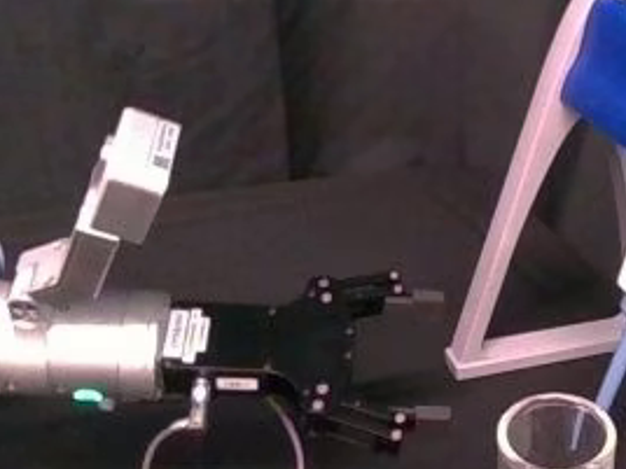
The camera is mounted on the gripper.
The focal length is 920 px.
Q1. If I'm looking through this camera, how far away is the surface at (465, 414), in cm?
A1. Roughly 61.0 cm

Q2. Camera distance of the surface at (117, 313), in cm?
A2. Roughly 48.2 cm

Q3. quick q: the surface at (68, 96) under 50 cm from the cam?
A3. No

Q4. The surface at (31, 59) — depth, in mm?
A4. Roughly 828 mm

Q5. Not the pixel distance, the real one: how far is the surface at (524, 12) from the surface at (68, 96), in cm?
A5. Roughly 42.9 cm

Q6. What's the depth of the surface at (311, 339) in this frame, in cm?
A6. Roughly 49.6 cm

